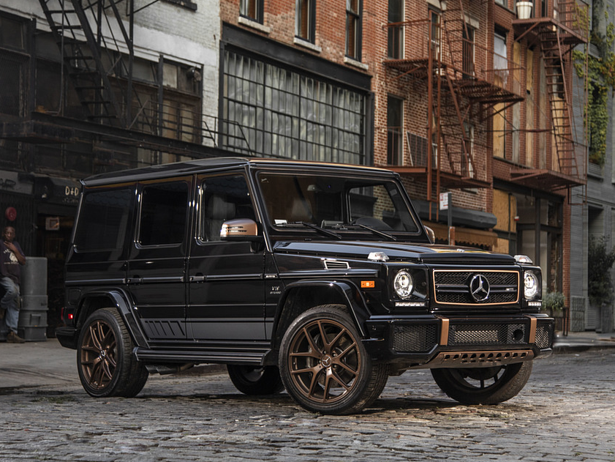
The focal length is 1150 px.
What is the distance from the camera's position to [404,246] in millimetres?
9067

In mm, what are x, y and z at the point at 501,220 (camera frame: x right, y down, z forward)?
(5702, -301, 33964)

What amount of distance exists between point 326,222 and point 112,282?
221 cm

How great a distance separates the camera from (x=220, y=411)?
9270 mm

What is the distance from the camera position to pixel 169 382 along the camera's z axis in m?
13.4

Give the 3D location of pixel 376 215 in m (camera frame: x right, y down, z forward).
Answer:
(0.61, -0.13, 10.08)

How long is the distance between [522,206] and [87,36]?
19821 millimetres

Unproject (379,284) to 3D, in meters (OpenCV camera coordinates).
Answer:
(0.53, 0.39, 8.49)

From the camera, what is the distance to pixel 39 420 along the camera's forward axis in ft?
27.8

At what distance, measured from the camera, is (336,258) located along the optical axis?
8.87m

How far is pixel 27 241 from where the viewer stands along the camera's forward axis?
18.5 meters

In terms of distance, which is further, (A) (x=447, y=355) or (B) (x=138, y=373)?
(B) (x=138, y=373)

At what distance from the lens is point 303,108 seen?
25.9 metres

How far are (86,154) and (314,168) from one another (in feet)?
33.7

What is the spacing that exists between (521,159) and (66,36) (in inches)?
763

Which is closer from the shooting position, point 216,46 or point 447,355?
point 447,355

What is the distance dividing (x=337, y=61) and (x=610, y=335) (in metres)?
14.4

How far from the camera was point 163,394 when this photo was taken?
11.4 metres

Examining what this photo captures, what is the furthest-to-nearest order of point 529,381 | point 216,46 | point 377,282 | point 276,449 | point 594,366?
point 216,46
point 594,366
point 529,381
point 377,282
point 276,449

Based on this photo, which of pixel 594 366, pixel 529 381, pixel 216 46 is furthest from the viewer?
pixel 216 46

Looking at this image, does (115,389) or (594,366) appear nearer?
(115,389)

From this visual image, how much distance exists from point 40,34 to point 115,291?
931cm

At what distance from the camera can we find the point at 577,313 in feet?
121
